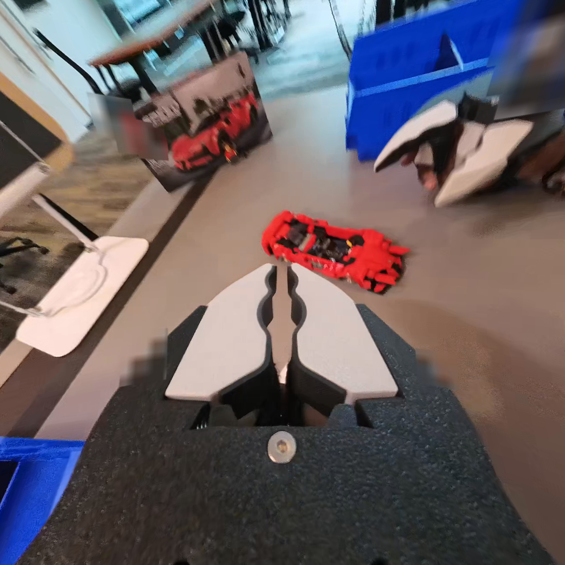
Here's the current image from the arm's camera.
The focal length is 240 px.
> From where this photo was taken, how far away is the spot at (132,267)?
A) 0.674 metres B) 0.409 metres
B) 0.409 metres
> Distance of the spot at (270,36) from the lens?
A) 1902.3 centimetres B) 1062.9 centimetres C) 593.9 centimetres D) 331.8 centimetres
D) 331.8 centimetres
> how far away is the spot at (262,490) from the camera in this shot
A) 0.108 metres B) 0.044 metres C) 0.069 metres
B) 0.044 metres
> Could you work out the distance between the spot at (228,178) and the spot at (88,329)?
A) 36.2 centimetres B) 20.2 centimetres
A) 36.2 centimetres
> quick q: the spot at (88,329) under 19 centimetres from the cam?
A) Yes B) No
B) No
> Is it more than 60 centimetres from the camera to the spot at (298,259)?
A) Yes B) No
B) No
